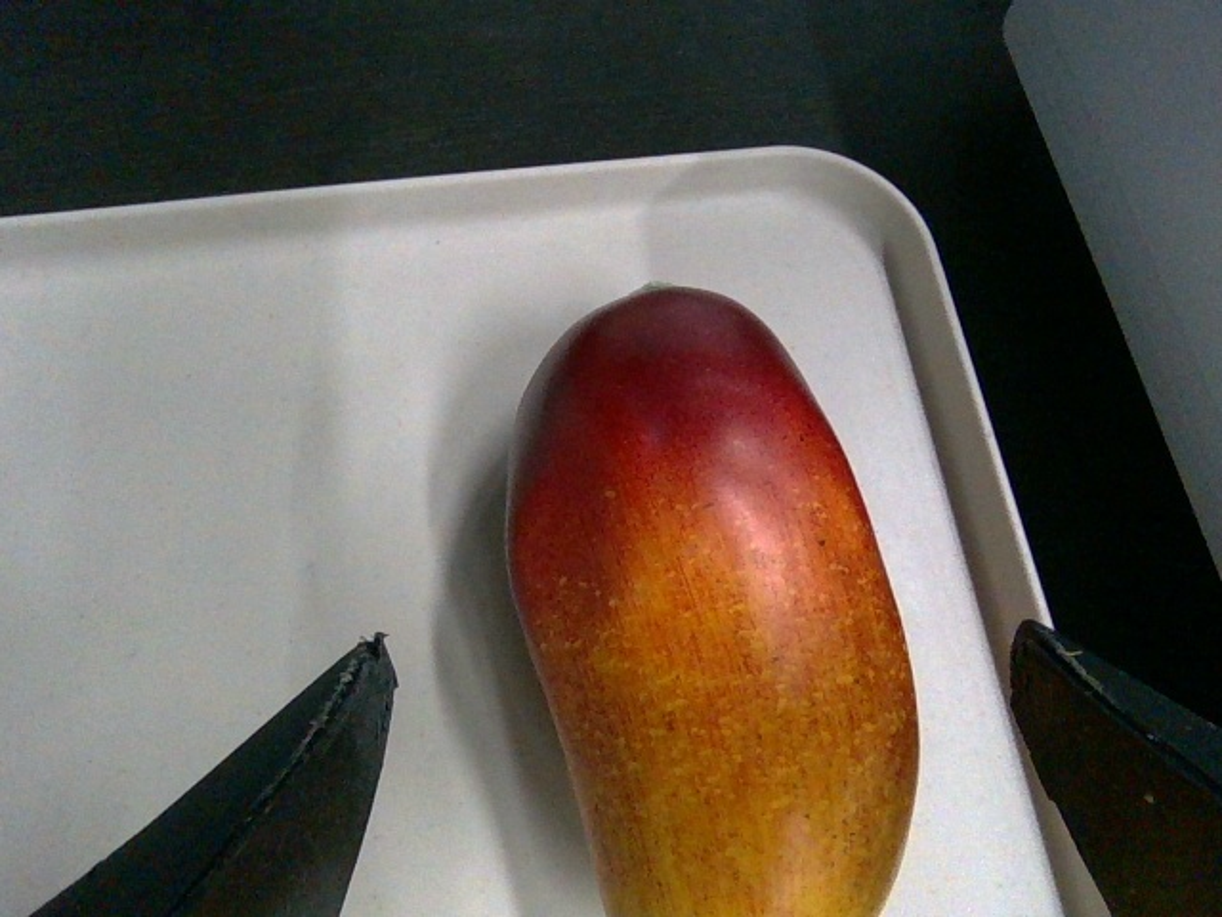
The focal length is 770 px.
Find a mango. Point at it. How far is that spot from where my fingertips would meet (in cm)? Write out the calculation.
Where the fingertips would meet: at (695, 650), depth ≈ 10.0 cm
Mango: at (707, 612), depth ≈ 10.6 cm
Ahead = object depth - fingertip depth = 10.6 - 10.0 = 0.6 cm
Right of the fingertips ≈ 0.2 cm
Down from the fingertips ≈ -0.4 cm
Total distance = √(ahead² + right² + down²) = √(0.6² + 0.2² + (-0.4)²) = 0.7 cm
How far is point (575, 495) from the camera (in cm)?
11.5
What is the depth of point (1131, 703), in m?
0.080
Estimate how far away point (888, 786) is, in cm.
10.8
